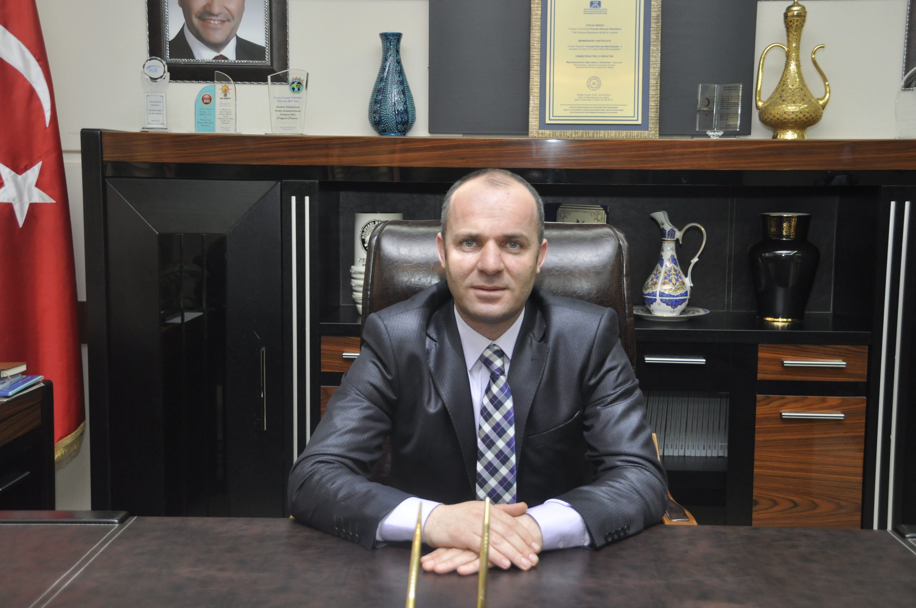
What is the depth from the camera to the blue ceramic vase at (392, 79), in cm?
318.9
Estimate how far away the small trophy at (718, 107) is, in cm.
313.8
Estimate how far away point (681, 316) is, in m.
3.260
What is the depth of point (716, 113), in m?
3.108
